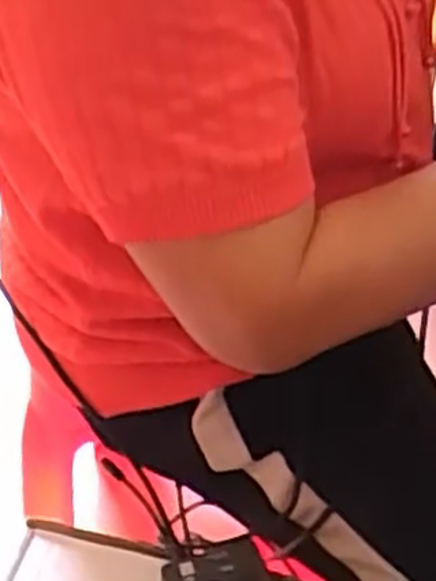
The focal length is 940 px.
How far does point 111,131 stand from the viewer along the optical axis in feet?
1.709

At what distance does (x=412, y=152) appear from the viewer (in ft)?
2.283

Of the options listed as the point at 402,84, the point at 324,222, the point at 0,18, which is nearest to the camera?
the point at 0,18

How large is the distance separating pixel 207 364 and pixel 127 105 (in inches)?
9.25

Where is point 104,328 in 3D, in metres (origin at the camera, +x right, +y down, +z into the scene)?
(-0.084, 0.028, 0.691)

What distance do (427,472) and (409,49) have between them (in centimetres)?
32.5

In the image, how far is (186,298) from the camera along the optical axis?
572 mm

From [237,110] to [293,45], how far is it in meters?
0.052

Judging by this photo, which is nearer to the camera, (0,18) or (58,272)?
(0,18)

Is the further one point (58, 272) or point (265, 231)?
point (58, 272)

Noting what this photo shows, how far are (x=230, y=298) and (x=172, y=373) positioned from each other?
0.513 feet

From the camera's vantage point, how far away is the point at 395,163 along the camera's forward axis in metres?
0.678

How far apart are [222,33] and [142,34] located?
0.042 meters

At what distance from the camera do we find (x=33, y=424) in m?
0.912

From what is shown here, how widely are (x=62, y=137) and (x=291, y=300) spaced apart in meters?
0.159

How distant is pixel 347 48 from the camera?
59.6 cm

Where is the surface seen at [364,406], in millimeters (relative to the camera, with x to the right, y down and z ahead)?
(117, 94, 768)

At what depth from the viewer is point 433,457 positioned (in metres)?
0.767

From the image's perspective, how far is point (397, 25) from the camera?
66.0 cm

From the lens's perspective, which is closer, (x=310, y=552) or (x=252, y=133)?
(x=252, y=133)

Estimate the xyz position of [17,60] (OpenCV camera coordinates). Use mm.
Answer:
(-108, -123, 510)

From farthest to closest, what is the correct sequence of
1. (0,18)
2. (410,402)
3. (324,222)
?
(410,402)
(324,222)
(0,18)

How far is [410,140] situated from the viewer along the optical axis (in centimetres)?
69.2
